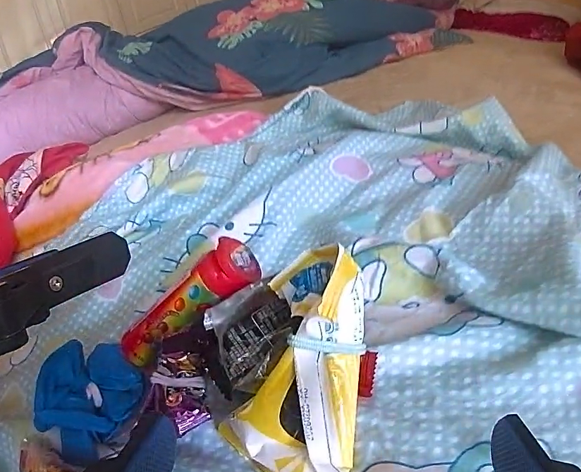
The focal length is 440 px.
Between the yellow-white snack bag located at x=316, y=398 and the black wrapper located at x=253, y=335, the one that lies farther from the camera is the black wrapper.
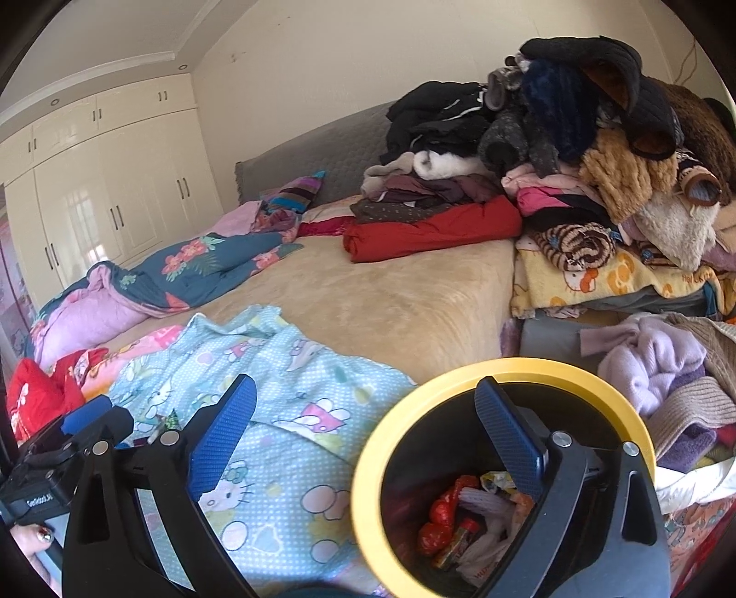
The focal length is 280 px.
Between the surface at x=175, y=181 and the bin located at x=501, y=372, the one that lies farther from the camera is the surface at x=175, y=181.
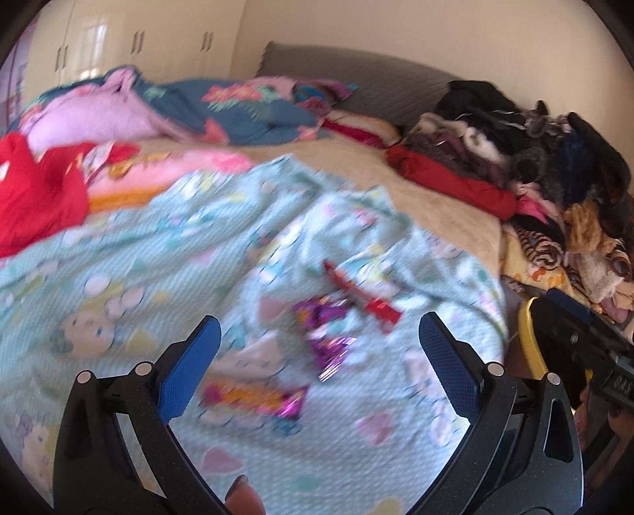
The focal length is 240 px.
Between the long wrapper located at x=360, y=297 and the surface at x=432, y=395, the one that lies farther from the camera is the long wrapper located at x=360, y=297.
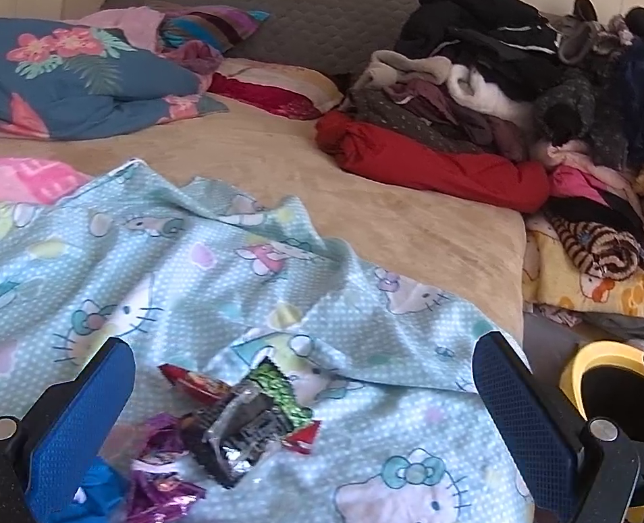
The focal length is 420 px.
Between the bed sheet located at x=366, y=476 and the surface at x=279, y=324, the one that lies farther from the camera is the surface at x=279, y=324.
